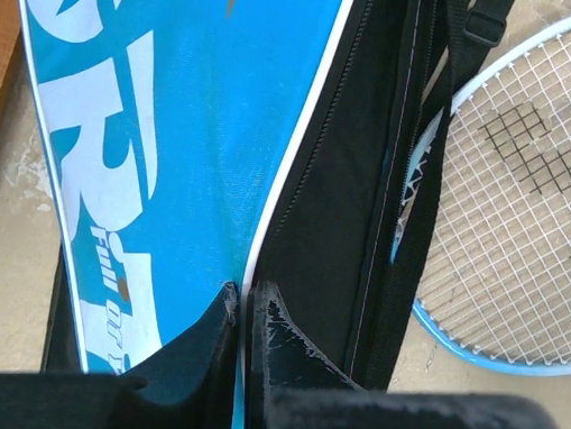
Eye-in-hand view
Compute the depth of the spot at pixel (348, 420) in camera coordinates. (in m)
0.033 metres
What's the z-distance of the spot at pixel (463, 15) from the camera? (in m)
0.269 metres
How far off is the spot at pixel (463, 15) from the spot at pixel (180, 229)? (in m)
0.210 metres
